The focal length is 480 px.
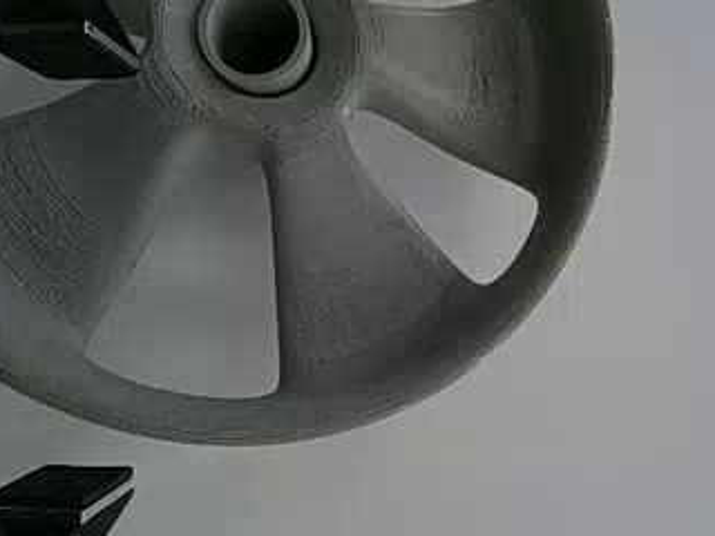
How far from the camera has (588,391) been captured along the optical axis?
28.1 centimetres

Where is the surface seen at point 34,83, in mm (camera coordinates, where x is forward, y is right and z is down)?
(280, -182, -104)

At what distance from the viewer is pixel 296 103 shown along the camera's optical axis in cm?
17.4

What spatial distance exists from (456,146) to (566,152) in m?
0.047

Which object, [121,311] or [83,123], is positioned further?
[121,311]

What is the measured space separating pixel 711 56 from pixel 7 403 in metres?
0.465

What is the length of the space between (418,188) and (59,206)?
0.178 m

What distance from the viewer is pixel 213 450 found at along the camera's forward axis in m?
0.278

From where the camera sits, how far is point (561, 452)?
0.919 ft

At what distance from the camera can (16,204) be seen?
18.0cm

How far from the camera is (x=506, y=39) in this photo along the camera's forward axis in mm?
208

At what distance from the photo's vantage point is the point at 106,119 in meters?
0.170

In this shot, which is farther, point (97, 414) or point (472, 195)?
point (472, 195)

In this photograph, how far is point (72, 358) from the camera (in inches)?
6.99

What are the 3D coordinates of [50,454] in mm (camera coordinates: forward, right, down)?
(277, -173, 105)

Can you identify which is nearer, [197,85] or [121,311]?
[197,85]

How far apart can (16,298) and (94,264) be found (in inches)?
1.07

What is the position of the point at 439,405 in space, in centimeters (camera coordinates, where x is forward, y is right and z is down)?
(28.0, 4.8, 8.1)

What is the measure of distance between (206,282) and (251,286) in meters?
0.025

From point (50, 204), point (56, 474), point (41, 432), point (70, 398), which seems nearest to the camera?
point (56, 474)

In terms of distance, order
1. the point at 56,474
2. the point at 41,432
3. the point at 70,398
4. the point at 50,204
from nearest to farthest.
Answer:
the point at 56,474
the point at 70,398
the point at 50,204
the point at 41,432

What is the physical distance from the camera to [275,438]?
0.171m

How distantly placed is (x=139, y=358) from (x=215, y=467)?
2.99 inches
